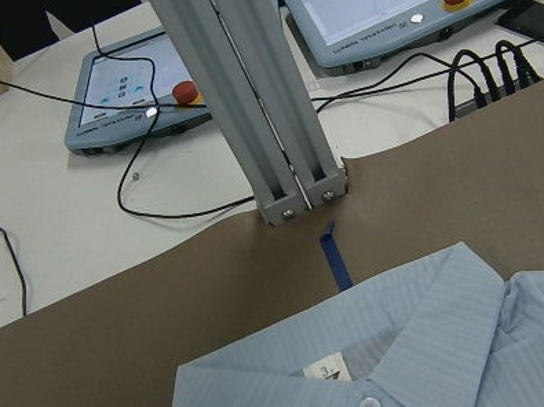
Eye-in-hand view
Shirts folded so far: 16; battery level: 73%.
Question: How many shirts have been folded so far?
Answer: So far, 16 shirts have been folded.

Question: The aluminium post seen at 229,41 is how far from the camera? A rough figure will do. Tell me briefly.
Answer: 0.37 metres or so.

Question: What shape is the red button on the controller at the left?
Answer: Round

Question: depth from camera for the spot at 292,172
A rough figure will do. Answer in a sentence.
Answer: I'd say 0.45 metres.

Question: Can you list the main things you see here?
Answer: Striped shirt, metal posts, two tablet-like controllers, black cables, brown surface

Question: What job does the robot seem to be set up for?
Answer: It seems to be set up for handling or folding a shirt laid on a table.

